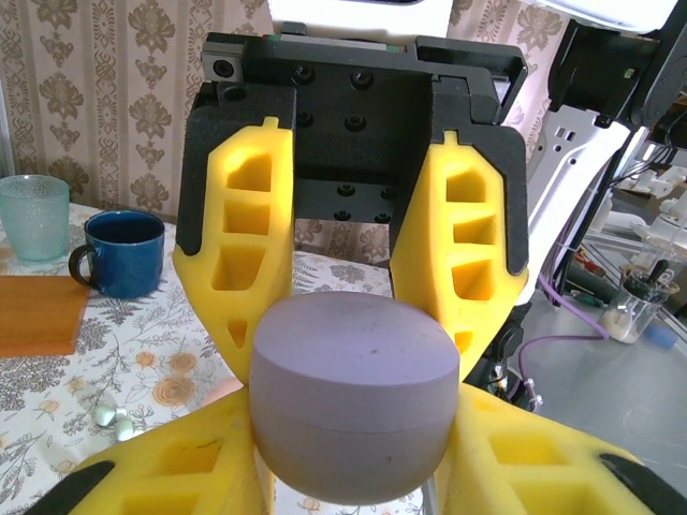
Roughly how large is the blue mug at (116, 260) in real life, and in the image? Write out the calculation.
Real size ≈ 11.3 cm
Endpoints: (115, 297), (119, 210)
Size in pixels = √((119 - 115)² + (297 - 210)²) = 87 px
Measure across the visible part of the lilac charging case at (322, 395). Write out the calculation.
Real size ≈ 3.5 cm
Endpoints: (249, 387), (455, 410)
Size in pixels = √((455 - 249)² + (410 - 387)²) = 207 px
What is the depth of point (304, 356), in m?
0.068
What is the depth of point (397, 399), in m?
0.063
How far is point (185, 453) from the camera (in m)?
0.069
